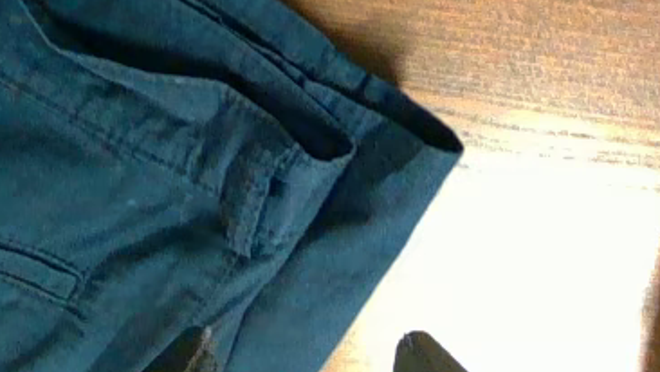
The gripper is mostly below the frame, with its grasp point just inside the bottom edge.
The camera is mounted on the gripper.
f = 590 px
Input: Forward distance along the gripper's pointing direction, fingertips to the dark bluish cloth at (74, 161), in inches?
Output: It's 5.0in.
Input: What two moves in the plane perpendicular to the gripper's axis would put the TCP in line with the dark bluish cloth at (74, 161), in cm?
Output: Shift 8.8cm to the left and 2.8cm down.
